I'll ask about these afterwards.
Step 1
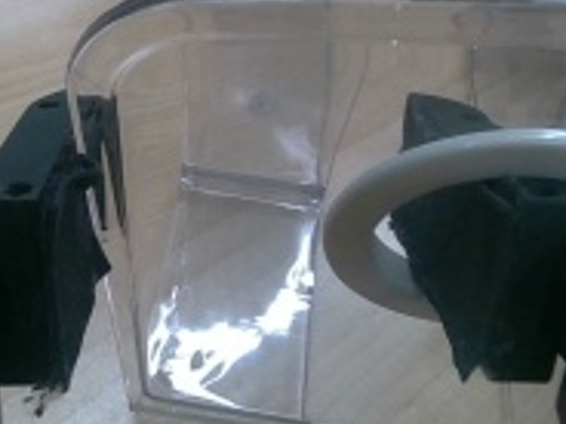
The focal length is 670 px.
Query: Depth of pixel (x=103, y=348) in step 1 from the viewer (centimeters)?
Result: I'd say 18.8 centimeters.
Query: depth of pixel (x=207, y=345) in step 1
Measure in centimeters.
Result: The depth is 19.2 centimeters.
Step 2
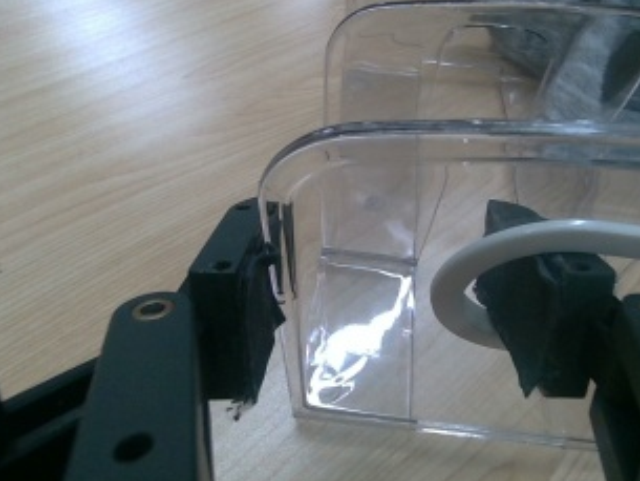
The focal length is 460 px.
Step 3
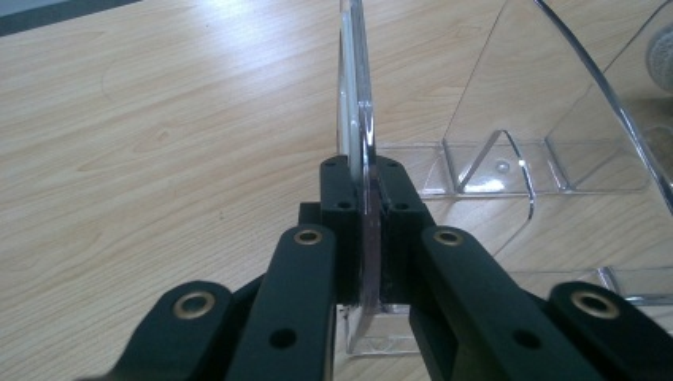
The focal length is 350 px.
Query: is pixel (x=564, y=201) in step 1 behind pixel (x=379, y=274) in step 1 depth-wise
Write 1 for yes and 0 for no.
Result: 0
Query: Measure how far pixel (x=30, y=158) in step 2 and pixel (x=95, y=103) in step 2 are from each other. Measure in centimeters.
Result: Best guess: 5.3 centimeters.
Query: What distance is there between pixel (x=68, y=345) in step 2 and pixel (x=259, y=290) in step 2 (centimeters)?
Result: I get 15.1 centimeters.
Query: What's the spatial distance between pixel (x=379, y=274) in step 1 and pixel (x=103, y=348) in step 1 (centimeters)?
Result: About 11.1 centimeters apart.
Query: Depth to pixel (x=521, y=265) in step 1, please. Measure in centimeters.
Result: 8.4 centimeters.
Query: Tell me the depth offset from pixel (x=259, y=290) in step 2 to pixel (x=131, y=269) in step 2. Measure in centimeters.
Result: It's 13.5 centimeters deeper.
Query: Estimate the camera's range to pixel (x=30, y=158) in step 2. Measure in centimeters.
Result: Pixel (x=30, y=158) in step 2 sits about 26.7 centimeters away.
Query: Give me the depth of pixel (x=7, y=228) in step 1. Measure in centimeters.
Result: It's roughly 7.6 centimeters from the lens.
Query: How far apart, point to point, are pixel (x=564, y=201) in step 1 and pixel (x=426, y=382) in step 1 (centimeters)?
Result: Straight line: 12.4 centimeters.
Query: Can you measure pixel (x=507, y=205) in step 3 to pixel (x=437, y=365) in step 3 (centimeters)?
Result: Estimated: 19.0 centimeters.
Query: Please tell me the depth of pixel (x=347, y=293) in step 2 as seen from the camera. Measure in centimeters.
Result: Close to 21.1 centimeters.
